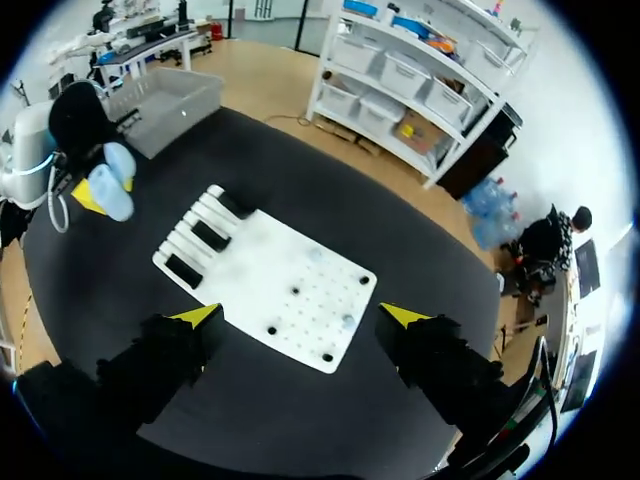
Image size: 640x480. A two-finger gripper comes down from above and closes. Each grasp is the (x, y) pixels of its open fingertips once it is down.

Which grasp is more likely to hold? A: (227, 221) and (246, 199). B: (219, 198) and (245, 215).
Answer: A

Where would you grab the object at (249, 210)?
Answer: [[217, 220], [258, 201]]

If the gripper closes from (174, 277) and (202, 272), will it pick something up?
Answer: No

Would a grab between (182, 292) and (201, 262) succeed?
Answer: Yes

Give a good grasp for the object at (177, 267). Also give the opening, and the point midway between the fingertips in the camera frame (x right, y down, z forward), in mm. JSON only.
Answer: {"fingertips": [[179, 287], [196, 262]], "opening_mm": 42, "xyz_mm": [-156, 54, 242]}

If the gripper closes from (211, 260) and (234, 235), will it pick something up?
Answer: Yes

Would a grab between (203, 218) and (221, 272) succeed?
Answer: No

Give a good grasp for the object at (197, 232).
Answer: [[204, 253], [222, 229]]

